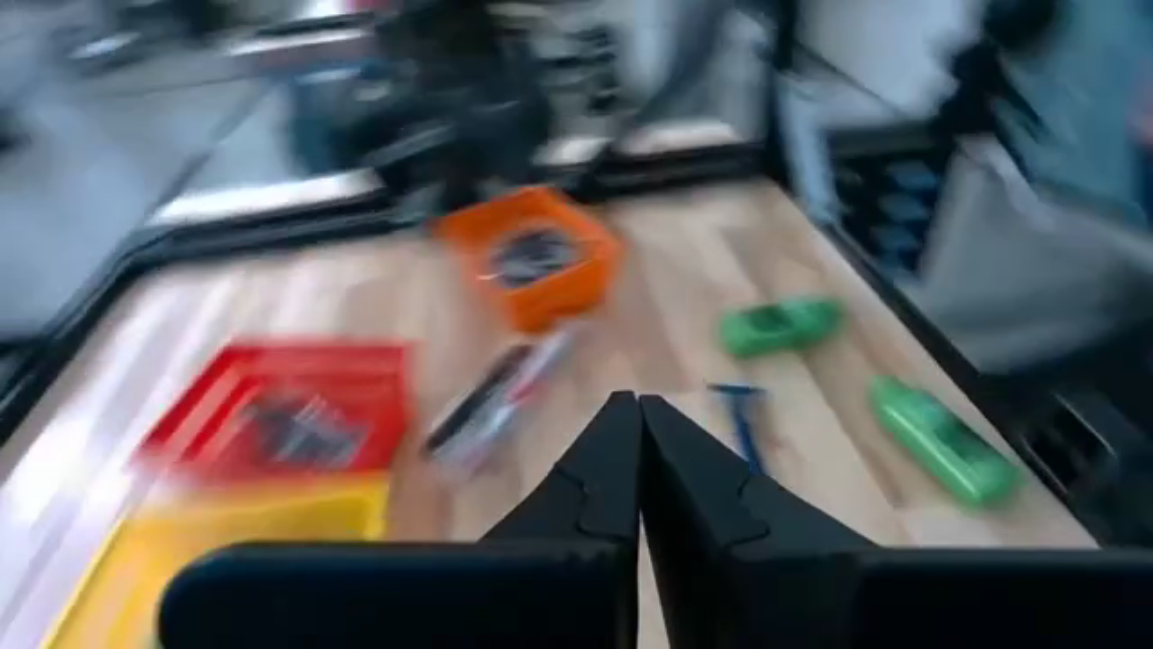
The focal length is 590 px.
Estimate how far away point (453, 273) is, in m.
0.605
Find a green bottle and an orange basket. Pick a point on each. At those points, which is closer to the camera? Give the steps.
Green bottle: pixel (975, 471), depth ≈ 35.0 cm
Orange basket: pixel (562, 294), depth ≈ 51.2 cm
Comparison: 35.0 < 51.2
Closer: green bottle
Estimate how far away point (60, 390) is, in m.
0.517
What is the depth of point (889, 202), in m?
0.746
